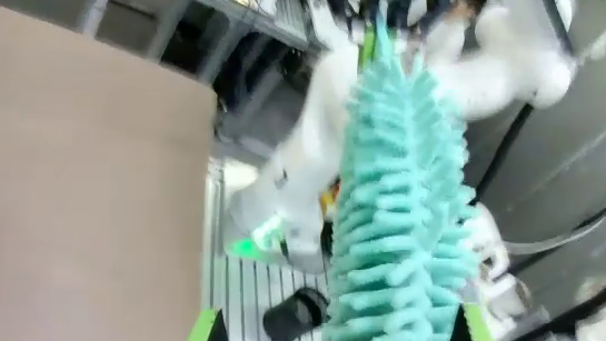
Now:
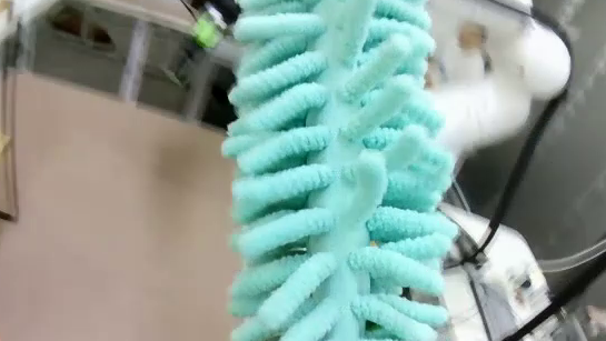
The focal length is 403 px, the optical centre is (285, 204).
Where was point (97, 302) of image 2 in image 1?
[40, 285]
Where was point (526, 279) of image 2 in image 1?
[489, 256]
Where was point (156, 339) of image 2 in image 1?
[108, 329]
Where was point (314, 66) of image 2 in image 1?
moved
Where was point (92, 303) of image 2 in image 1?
[34, 286]
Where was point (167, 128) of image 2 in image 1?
[128, 65]
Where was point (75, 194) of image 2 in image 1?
[16, 146]
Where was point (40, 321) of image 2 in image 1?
out of view
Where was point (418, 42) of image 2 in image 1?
moved
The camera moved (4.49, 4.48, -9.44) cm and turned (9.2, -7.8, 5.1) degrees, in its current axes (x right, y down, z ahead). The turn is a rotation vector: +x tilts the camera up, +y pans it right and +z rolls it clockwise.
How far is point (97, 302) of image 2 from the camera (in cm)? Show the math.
In image 1: (40, 285)
Lens distortion: too large to triangulate
Depth ≈ 50.4 cm
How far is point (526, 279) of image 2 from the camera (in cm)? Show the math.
In image 1: (489, 256)
Lens distortion: too large to triangulate
Depth ≈ 108.8 cm
